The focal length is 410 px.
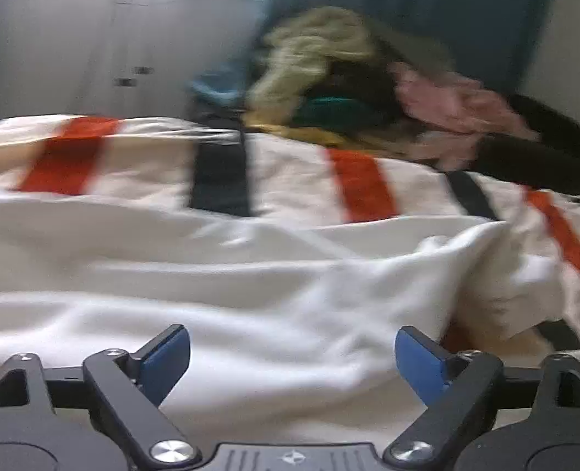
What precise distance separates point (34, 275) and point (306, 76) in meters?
1.143

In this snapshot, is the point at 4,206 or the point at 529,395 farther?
the point at 4,206

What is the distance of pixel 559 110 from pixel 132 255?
2.066 meters

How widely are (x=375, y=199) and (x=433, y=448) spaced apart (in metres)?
0.534

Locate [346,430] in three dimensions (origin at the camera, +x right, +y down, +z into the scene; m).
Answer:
(0.035, 0.124, 0.238)

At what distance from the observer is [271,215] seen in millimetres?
498

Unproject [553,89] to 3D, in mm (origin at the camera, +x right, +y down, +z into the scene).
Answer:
(1334, -743, 1676)

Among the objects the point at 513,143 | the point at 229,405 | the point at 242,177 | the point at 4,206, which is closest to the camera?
the point at 229,405

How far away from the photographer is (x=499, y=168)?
1.240 metres

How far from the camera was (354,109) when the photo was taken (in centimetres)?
126.7

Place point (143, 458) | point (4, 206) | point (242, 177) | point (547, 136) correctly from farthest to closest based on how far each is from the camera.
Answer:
point (547, 136) > point (242, 177) > point (4, 206) > point (143, 458)

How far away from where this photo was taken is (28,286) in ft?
0.894

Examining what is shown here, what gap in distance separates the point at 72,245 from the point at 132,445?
0.314 m

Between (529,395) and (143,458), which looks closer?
(143,458)

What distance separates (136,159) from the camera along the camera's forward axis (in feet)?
1.664

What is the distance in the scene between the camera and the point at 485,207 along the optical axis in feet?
2.127

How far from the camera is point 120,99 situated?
1497 millimetres

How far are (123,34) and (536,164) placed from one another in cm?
161.5

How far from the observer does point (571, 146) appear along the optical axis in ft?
4.889

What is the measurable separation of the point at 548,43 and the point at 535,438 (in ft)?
7.569

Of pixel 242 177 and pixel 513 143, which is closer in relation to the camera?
pixel 242 177

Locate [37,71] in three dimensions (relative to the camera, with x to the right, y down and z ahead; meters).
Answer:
(-1.050, -0.681, 1.369)

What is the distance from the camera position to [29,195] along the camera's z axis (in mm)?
322
